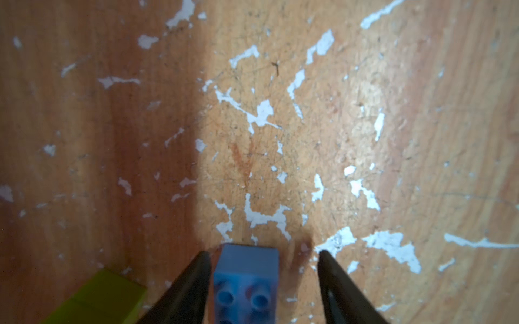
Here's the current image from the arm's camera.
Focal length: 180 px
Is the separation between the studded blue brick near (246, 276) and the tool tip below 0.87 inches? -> yes
